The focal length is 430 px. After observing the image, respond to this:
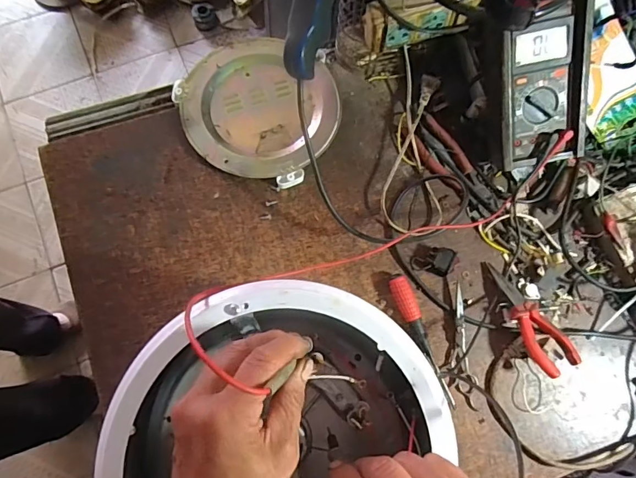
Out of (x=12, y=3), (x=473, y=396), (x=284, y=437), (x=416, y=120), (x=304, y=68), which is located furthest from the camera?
(x=12, y=3)

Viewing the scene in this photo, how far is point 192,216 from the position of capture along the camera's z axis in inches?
21.06

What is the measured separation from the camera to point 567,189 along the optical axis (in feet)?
1.829

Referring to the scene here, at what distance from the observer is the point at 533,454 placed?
500mm

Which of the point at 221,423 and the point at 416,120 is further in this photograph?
the point at 416,120

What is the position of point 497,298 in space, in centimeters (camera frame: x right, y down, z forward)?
(21.8, 7.2, 52.9)

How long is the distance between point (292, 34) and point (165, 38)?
121.7 cm

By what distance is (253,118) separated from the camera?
0.571 m

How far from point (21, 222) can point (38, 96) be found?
1.301ft

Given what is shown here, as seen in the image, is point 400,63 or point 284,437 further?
point 400,63

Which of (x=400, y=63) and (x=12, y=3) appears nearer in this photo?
(x=400, y=63)

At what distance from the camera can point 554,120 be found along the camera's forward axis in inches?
20.82

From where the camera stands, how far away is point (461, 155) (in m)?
0.569

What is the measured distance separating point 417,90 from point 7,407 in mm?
881

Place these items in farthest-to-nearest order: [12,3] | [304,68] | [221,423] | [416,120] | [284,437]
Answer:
[12,3], [416,120], [304,68], [284,437], [221,423]

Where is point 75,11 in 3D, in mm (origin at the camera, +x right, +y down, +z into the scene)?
(-781, -733, 1401)

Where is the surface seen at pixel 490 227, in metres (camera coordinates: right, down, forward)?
(0.220, -0.015, 0.554)

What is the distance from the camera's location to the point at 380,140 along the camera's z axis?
22.94 inches

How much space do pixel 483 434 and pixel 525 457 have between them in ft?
0.196

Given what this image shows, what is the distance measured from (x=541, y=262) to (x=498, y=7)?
35.1cm

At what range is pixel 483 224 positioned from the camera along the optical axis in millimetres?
555

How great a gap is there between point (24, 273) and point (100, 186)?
2.776 feet

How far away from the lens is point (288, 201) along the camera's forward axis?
0.551 meters
